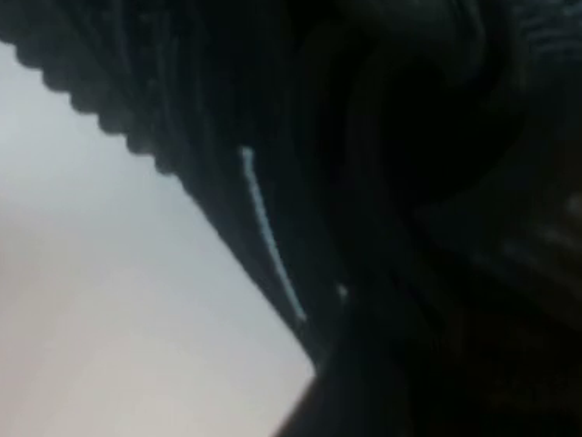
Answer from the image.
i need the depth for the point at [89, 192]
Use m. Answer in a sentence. The distance from the camera to the point at [89, 192] is 0.501 metres.
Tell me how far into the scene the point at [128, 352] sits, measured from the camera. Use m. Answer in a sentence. The distance between the lens and the point at [128, 352] is 0.458 metres.
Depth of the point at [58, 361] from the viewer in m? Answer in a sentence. Looking through the camera, the point at [58, 361] is about 0.469 metres away.
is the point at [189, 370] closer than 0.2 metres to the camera No
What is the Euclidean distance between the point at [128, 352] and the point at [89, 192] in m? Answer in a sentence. In the real scene, the point at [128, 352] and the point at [89, 192] are separated by 0.094 metres, point to point.
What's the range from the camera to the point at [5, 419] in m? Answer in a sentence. The distance between the lens and the point at [5, 419] is 0.468 metres.
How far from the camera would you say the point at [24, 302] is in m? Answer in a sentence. In this image, the depth of the point at [24, 302] is roughly 0.491 metres.
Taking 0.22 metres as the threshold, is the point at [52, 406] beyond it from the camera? Yes
